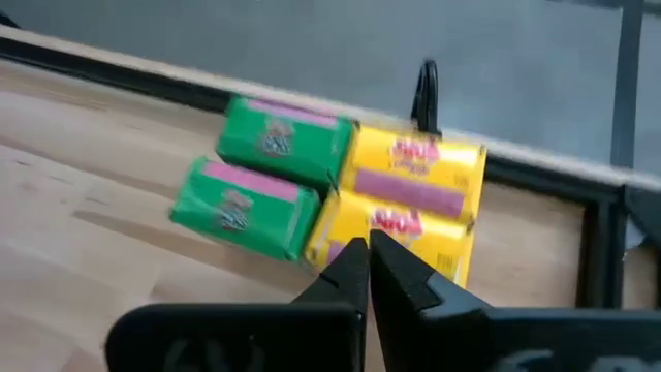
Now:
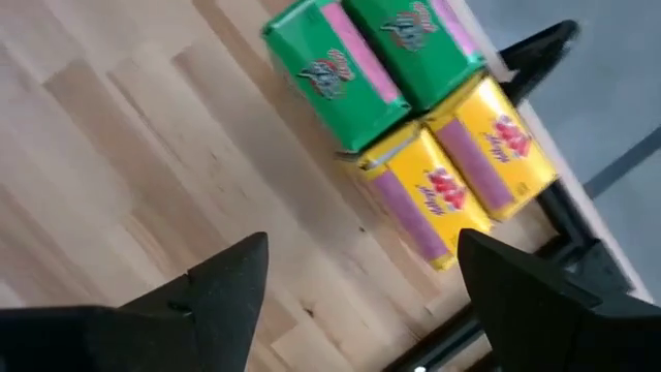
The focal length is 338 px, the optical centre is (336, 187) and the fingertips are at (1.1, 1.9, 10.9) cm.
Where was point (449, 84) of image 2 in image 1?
[334, 152]
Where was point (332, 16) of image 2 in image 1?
[213, 171]
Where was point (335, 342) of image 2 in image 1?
out of view
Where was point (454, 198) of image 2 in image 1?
[410, 226]
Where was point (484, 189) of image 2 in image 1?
[434, 204]
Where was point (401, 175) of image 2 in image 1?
[346, 241]
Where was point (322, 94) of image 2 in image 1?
[237, 230]
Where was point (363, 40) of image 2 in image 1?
[248, 171]
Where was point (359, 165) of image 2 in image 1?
[310, 257]
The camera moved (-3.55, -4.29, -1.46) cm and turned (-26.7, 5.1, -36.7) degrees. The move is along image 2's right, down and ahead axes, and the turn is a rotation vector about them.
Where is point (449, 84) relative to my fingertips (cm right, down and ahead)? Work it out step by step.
Match in image 1: (334, 152)
Lens distortion: small
With the camera's turn undone = (334, 152) rotated by (26.7, -5.1, 36.7) degrees = (383, -20)
Disparity in y = -20 - 84 = -104 px
Pixels from centre = -20 - 187 = -207 px
Depth = (focal length * move down - pixels from centre * move ahead) / disparity = (338 * (-4.29) - (-207) * (-1.46)) / (-104) = (-1450.02 - 302.22) / (-104) = -1752.24 / (-104) = 16.8 cm
Right of the camera = (x - centre x) * depth / focal length = (449 - 336) * 16.8 / 338 = 5.6 cm
Down from the camera = (y - centre y) * depth / focal length = (84 - 187) * 16.8 / 338 = -5.1 cm
From the fingertips = (right, down, depth) - fingertips = (5.6, -5.1, 16.8) - (1.1, 1.9, 10.9) = (4.5, -7.0, 5.9) cm
Is that point where the fingertips would close? no
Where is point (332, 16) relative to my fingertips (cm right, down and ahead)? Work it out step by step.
Match in image 1: (213, 171)
Lens distortion: small
With the camera's turn undone = (213, 171) rotated by (26.7, -5.1, 36.7) degrees = (250, -103)
Disparity in y = -103 - 16 = -119 px
Pixels from centre = -103 - 187 = -290 px
Depth = (focal length * move down - pixels from centre * move ahead) / disparity = (338 * (-4.29) - (-290) * (-1.46)) / (-119) = (-1450.02 - 423.4) / (-119) = -1873.42 / (-119) = 15.7 cm
Right of the camera = (x - centre x) * depth / focal length = (332 - 336) * 15.7 / 338 = -0.2 cm
Down from the camera = (y - centre y) * depth / focal length = (16 - 187) * 15.7 / 338 = -7.9 cm
From the fingertips = (right, down, depth) - fingertips = (-0.2, -7.9, 15.7) - (1.1, 1.9, 10.9) = (-1.3, -9.8, 4.8) cm
Is that point where the fingertips would close? no
